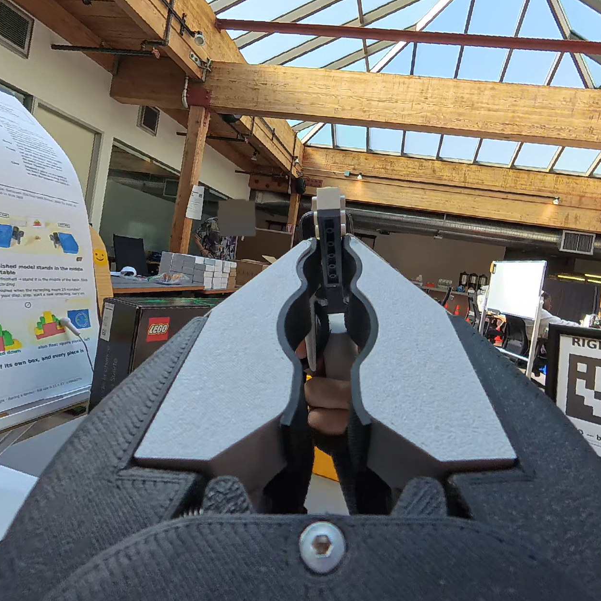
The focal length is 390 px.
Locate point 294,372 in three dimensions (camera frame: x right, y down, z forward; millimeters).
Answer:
(0, 14, 82)

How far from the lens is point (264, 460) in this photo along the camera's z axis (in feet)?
0.24

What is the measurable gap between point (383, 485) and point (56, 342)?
1.354 feet

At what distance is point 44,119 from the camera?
14.955 feet

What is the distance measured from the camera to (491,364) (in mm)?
79

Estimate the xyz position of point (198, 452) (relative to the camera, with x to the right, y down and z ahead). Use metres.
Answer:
(-0.016, 0.025, 0.069)

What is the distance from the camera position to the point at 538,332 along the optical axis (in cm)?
373.3

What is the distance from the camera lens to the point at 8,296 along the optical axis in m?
0.43

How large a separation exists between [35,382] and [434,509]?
0.49m

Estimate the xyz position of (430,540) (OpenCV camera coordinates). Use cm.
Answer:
(1.8, 3.1, 5.1)

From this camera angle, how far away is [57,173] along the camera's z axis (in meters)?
0.51

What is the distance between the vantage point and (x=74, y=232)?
515 mm

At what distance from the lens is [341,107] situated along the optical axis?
448.7 centimetres

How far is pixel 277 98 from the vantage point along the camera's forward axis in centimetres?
468.0
